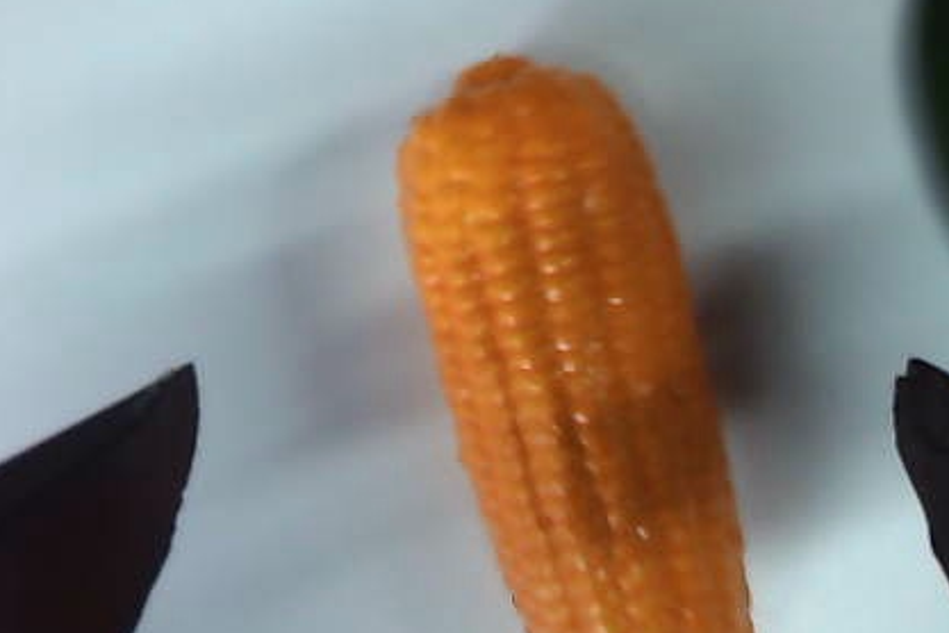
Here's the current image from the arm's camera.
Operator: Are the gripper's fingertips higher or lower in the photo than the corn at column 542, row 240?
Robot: In the photo, the gripper's fingertips appear lower than the corn at column 542, row 240.
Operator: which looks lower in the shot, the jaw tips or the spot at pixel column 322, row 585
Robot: In the shot, the spot at pixel column 322, row 585 appears lower than the jaw tips.
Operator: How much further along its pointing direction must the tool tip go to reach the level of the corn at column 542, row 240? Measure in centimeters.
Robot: 5.3 cm ahead.
